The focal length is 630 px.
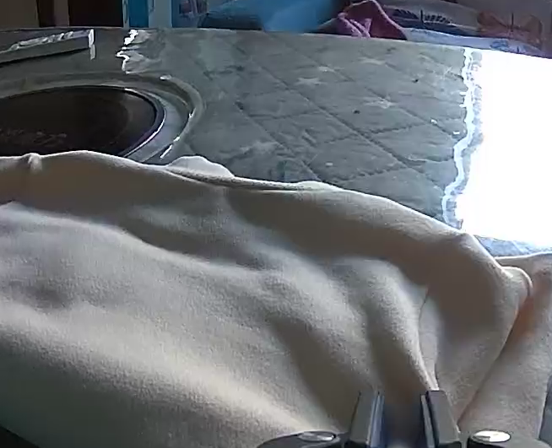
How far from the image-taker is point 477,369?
16.5cm

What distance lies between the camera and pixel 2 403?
158 mm

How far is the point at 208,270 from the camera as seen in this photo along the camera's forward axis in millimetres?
205

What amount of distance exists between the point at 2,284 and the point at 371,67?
42.3cm

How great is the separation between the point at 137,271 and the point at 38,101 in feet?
1.25

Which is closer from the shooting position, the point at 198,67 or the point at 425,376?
the point at 425,376

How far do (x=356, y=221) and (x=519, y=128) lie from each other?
0.737 ft

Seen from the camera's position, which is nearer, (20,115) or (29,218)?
(29,218)

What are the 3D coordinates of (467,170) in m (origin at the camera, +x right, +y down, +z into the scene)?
(0.109, -0.031, 0.347)

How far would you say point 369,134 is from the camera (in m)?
0.40

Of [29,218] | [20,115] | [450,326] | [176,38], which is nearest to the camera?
[450,326]

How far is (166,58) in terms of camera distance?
608 mm

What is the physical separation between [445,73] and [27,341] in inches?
18.02

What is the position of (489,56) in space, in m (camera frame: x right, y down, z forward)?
(0.208, -0.171, 0.586)

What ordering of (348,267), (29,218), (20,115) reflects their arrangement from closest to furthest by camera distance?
(348,267), (29,218), (20,115)

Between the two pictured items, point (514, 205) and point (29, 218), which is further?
point (514, 205)

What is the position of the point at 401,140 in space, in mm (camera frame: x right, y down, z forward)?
(79, -54, 392)

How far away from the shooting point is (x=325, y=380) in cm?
16.2

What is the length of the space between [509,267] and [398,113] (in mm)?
229

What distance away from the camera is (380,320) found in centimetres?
17.6

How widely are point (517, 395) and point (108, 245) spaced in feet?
0.47

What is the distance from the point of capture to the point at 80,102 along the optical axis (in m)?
0.51

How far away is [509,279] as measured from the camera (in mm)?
195
